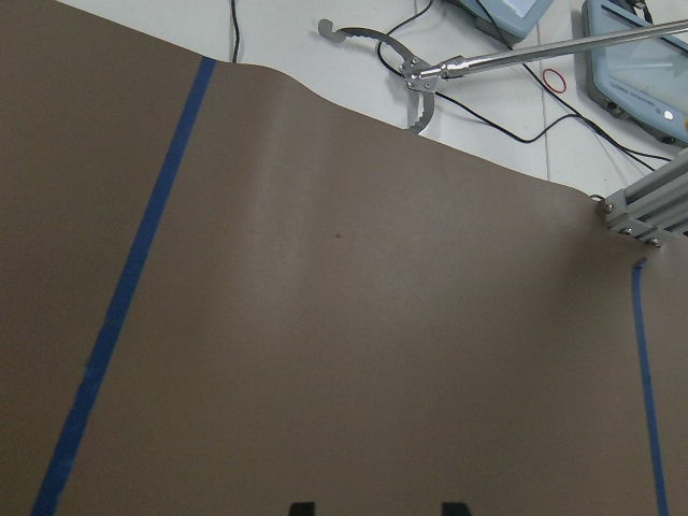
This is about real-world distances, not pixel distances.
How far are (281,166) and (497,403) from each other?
0.225 meters

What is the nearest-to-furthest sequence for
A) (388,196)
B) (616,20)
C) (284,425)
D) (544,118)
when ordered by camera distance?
1. (284,425)
2. (388,196)
3. (544,118)
4. (616,20)

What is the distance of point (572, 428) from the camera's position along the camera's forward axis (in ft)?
1.173

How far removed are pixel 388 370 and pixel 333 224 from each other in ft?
0.354

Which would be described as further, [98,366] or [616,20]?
[616,20]

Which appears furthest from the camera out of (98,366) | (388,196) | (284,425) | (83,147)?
(388,196)

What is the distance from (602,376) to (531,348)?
0.216 ft

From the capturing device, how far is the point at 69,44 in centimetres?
33.4

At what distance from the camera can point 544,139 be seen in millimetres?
648

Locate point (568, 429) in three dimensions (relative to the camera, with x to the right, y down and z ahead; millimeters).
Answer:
(160, 120, 357)

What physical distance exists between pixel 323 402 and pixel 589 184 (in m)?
0.509

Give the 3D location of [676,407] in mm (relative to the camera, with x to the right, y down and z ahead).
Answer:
(269, 119, 403)

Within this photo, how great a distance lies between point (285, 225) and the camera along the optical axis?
1.117ft

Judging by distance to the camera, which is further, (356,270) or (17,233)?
(356,270)

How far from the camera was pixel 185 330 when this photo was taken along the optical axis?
0.290 metres

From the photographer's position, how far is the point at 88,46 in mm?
339

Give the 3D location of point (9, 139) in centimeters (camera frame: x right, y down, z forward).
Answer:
(-20.0, -7.3, 29.6)

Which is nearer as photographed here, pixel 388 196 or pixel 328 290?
pixel 328 290

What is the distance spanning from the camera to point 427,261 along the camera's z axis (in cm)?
37.1

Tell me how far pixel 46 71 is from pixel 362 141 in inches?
8.68

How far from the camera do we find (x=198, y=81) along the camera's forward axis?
1.180 feet

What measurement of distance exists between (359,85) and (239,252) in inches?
12.67

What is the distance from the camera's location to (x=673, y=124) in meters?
0.717
